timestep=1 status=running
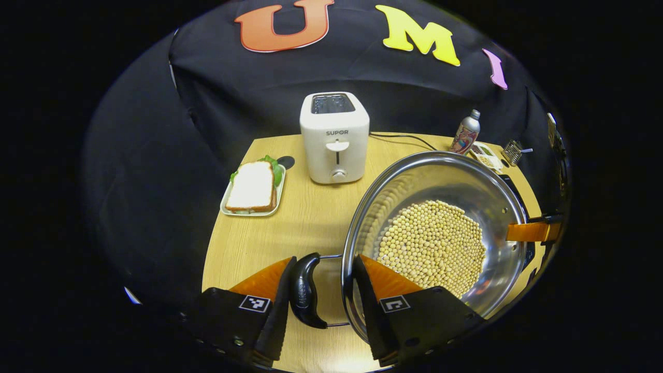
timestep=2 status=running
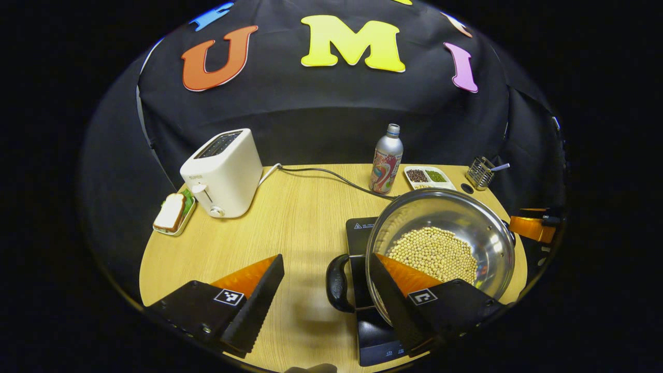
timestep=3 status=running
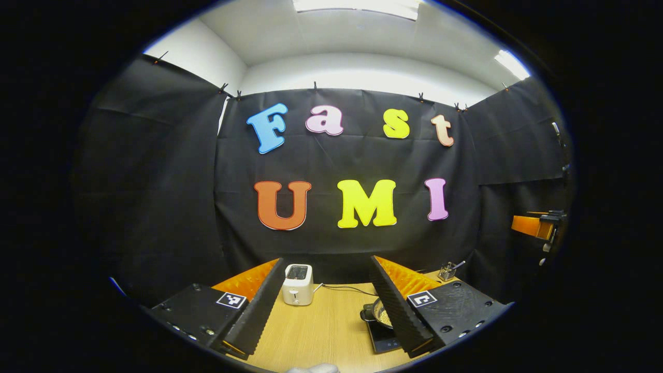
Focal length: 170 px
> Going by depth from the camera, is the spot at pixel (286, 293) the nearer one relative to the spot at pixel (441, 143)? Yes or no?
yes
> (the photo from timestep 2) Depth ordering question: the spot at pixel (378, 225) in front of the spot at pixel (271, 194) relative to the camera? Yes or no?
yes
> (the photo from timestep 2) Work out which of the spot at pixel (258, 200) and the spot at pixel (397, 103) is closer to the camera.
the spot at pixel (258, 200)
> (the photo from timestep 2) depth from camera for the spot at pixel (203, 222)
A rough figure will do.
304mm
